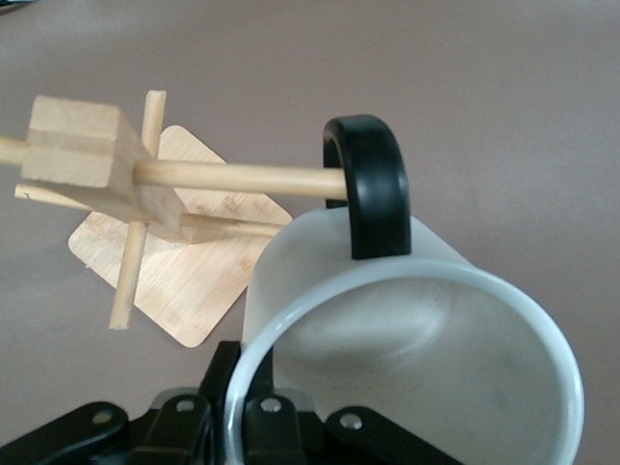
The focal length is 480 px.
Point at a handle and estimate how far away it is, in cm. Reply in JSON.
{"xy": [360, 146], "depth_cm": 12.8}
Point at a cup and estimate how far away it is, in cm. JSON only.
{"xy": [414, 335], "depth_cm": 20.0}
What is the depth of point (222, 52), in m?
0.50
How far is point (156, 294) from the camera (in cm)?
45.2
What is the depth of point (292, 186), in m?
0.16
